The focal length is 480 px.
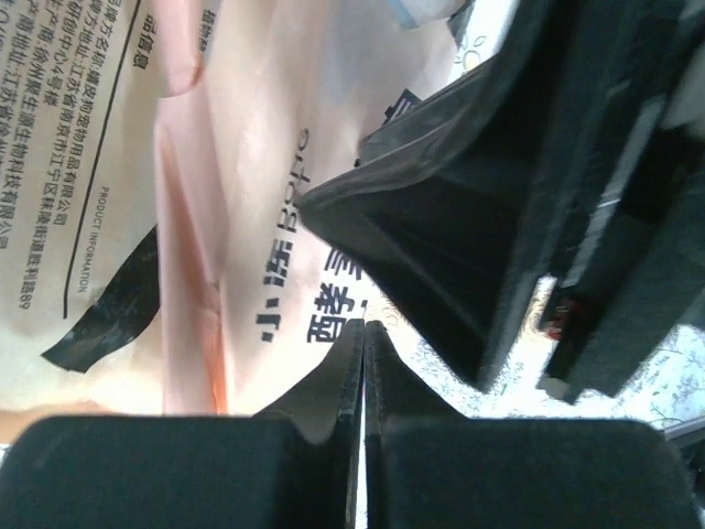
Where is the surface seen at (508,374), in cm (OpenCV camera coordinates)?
(8.8, 6.2, 26.1)

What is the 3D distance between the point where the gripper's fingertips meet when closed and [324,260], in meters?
0.038

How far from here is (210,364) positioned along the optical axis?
0.149 meters

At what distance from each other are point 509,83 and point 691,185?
1.06 inches

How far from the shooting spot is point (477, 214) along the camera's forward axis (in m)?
0.099

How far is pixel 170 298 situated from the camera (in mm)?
134

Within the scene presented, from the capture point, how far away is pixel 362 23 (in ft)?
0.503

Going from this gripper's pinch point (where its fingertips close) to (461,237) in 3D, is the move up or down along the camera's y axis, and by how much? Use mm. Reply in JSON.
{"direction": "up", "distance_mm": 27}

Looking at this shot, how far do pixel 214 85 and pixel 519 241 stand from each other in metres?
0.096

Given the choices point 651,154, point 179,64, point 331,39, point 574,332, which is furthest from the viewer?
point 331,39

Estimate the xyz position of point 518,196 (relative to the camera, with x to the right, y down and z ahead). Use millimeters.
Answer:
(29, -12, 82)

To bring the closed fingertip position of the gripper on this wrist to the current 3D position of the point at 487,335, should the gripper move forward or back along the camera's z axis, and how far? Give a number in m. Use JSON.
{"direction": "back", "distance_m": 0.044}

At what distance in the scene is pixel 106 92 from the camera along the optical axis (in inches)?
4.58

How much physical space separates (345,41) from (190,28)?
0.053 metres

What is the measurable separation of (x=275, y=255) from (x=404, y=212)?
5.9 centimetres

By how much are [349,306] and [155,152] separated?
0.315 ft

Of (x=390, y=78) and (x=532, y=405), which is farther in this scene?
(x=532, y=405)

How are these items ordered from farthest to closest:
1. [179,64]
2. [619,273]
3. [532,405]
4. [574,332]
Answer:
[532,405]
[179,64]
[574,332]
[619,273]

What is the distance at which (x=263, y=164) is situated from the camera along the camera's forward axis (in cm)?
14.8

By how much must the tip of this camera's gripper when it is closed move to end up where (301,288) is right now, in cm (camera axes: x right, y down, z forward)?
(-2.3, -1.2, 2.3)

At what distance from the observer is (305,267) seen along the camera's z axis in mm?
171

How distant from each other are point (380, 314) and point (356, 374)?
110mm

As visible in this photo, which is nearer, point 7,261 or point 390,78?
point 7,261

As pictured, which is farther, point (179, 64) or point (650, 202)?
point (179, 64)

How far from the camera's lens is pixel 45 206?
11.4 centimetres

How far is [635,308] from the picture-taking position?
0.076 metres

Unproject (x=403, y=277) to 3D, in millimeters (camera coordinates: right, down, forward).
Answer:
(14, 3, 129)
